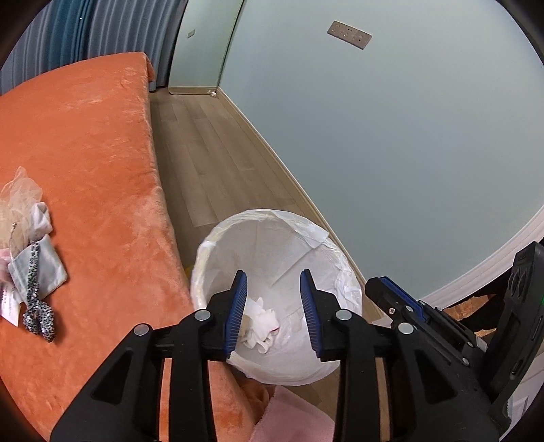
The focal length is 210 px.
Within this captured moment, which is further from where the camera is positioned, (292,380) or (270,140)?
(270,140)

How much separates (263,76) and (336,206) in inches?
39.24

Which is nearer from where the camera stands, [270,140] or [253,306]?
[253,306]

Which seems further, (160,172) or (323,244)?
(160,172)

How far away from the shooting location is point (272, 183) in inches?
47.37

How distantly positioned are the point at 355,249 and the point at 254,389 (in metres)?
0.794

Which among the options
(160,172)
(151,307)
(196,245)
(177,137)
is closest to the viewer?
(151,307)

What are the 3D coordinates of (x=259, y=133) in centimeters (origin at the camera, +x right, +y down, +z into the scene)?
(-9.0, -60.3, 135.5)

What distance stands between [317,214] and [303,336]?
820mm

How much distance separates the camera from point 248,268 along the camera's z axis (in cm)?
42.4

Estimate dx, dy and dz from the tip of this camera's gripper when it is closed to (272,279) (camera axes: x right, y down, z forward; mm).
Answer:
(-1, 95, 321)

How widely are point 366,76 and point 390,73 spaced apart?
12.0 centimetres

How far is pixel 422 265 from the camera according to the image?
694 millimetres

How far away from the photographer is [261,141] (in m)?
1.333

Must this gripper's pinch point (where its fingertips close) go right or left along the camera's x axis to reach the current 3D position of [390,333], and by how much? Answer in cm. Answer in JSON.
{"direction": "right", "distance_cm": 5.2}

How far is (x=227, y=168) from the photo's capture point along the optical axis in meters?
1.135

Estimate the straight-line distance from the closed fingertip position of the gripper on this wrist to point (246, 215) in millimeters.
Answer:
189

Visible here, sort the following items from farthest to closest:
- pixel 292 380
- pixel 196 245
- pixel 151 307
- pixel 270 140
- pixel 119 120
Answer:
pixel 270 140
pixel 196 245
pixel 119 120
pixel 151 307
pixel 292 380

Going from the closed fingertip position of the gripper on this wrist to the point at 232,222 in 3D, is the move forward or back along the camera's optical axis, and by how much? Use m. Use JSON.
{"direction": "forward", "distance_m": 0.161}

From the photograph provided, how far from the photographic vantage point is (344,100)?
0.807 metres

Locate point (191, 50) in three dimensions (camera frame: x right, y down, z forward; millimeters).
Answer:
(-711, -1490, 1265)

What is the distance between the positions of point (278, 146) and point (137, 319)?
47.78 inches

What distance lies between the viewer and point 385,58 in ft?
1.879

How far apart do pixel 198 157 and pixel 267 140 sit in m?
0.470

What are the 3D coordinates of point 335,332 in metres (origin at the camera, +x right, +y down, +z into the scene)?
(0.026, 0.046, 0.075)

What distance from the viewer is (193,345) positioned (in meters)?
0.062

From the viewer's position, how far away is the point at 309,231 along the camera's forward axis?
351 mm
